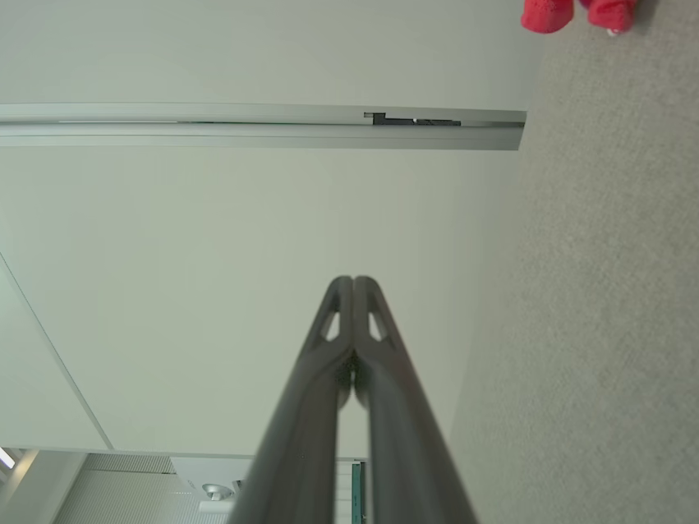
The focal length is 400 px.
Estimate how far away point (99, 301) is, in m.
0.88
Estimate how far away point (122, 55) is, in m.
0.60
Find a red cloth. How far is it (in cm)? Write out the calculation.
Location: (541, 18)
Opposite edges: (525, 4), (634, 4)
Size in the image = 634 - 525 = 109 px
Real size ~ 5.1 cm
Depth = focal length * real size / size in the image = 400 * 5.1 / 109 = 18.7 cm
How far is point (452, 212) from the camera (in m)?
0.74
